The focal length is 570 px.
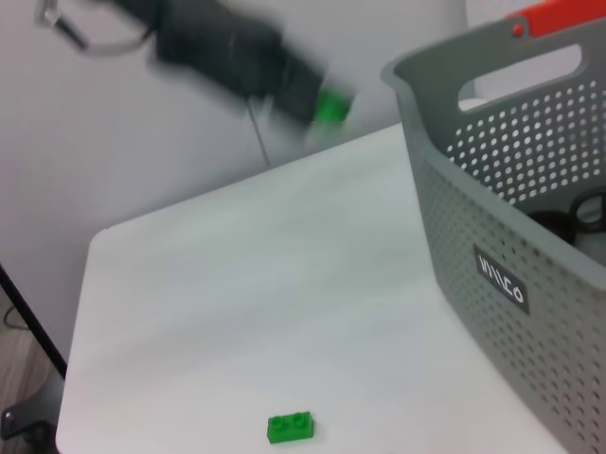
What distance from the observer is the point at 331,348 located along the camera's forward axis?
0.469 m

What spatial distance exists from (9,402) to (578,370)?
70.99 inches

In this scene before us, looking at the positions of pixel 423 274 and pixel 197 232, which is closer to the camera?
pixel 423 274

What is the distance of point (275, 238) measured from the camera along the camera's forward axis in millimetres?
643

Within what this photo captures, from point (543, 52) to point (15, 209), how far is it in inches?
26.40

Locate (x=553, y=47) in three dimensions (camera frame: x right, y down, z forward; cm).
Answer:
(19.5, -14.5, 46.1)

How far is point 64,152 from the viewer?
2.498 feet

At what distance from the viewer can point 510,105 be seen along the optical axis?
0.479 m

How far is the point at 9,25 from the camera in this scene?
2.235 ft

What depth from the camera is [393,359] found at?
44.0 cm

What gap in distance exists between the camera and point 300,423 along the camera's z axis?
1.304ft

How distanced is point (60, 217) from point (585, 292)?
2.353 feet

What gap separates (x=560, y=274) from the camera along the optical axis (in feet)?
0.867

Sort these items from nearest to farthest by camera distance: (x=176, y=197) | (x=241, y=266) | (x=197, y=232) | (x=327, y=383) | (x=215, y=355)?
(x=327, y=383), (x=215, y=355), (x=241, y=266), (x=197, y=232), (x=176, y=197)

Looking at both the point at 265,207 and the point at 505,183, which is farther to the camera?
the point at 265,207

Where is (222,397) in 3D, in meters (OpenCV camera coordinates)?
(-0.069, 0.134, 0.458)

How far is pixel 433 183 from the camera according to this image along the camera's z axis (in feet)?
1.274

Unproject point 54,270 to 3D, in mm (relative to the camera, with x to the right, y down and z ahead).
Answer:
(-364, 58, 828)

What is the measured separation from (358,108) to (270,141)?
13.8cm

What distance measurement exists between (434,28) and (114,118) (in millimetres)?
457

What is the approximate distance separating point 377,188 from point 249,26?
31.3 cm

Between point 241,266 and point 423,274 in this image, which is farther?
point 241,266

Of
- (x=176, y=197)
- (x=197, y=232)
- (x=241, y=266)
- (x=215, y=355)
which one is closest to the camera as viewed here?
(x=215, y=355)
